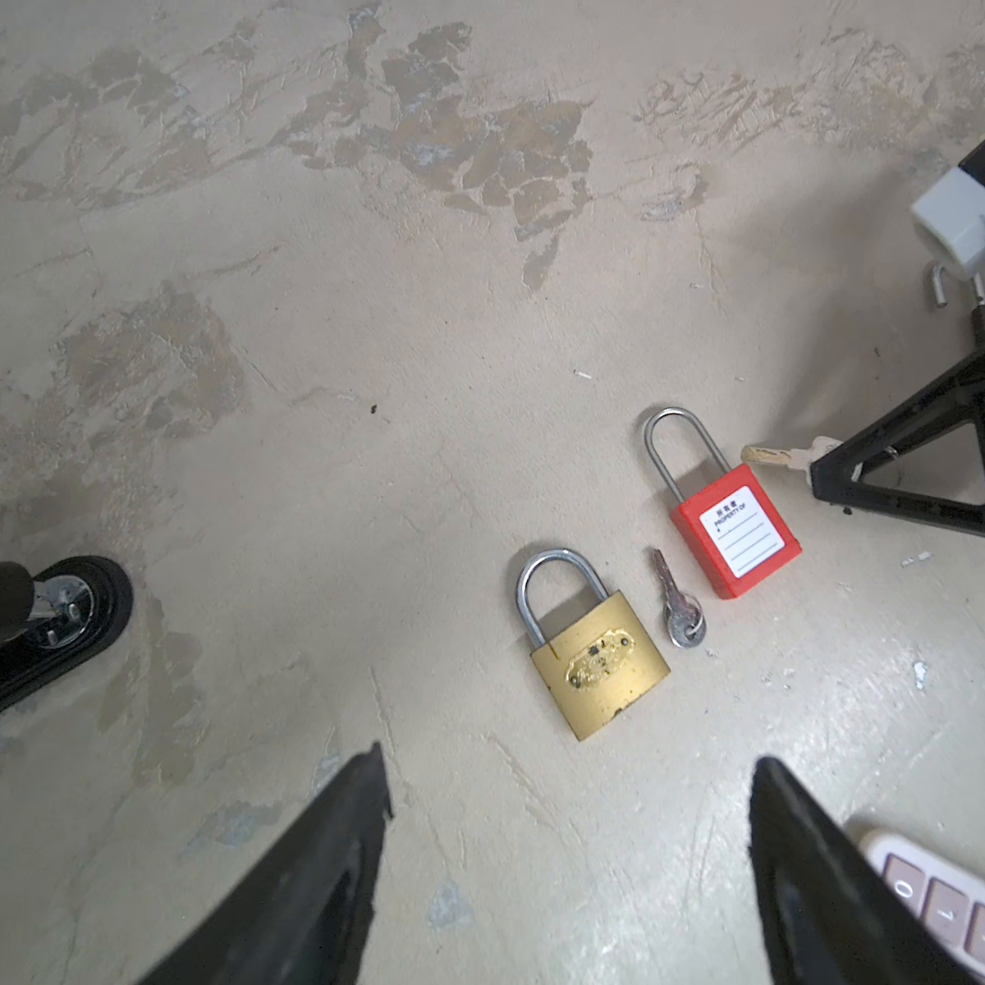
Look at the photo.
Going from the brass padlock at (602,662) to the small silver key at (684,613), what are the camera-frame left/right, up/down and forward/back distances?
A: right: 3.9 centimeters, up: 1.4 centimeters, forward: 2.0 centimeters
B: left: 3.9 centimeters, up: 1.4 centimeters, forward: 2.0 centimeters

A

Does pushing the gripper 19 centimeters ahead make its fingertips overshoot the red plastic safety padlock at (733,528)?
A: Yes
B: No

A

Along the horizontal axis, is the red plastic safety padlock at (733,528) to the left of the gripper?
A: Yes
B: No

B

